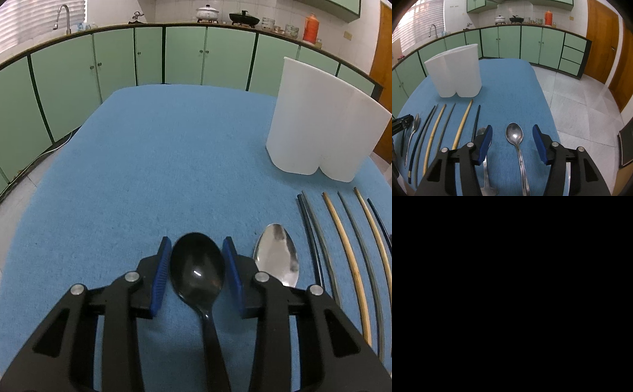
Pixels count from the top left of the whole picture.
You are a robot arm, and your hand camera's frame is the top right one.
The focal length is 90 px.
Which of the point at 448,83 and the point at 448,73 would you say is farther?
the point at 448,83

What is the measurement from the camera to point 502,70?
1.081 feet

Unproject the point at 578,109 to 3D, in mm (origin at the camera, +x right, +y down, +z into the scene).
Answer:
(763, 74, 879)

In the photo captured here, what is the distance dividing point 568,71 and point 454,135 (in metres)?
1.737

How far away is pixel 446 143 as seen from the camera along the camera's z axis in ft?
0.431

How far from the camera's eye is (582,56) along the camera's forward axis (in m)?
1.043

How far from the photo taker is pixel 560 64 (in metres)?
1.341

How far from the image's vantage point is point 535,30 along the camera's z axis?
113.2 cm

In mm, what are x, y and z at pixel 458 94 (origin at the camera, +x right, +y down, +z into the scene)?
(-146, -22, 220)

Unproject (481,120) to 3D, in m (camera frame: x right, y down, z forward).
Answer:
(-0.061, 0.034, 0.176)

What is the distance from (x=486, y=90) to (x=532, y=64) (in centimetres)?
158.5

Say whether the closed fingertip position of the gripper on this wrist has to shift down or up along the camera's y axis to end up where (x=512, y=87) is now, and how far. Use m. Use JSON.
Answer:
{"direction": "up", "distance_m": 0.078}

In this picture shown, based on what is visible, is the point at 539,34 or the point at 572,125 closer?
the point at 572,125

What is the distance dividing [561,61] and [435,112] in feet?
5.547

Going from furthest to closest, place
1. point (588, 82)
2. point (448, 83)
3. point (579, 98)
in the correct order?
point (588, 82) > point (579, 98) > point (448, 83)

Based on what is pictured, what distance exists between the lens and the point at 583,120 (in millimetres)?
768

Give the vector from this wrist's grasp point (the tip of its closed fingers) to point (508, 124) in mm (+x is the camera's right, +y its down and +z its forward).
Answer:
(-9, 4, 40)

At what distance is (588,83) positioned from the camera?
1.321 meters

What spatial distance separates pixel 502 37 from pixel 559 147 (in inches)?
75.02

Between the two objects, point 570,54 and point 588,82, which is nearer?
point 570,54

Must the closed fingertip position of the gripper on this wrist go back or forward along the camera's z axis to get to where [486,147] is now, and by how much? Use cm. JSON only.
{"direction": "back", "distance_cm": 4.7}

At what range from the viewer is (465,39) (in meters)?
1.303

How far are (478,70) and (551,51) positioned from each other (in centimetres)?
150.1

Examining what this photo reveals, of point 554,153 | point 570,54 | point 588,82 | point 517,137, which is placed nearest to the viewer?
point 554,153

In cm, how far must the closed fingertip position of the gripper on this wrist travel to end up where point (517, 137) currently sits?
2.6

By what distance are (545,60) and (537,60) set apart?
0.533 feet

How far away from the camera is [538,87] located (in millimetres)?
261
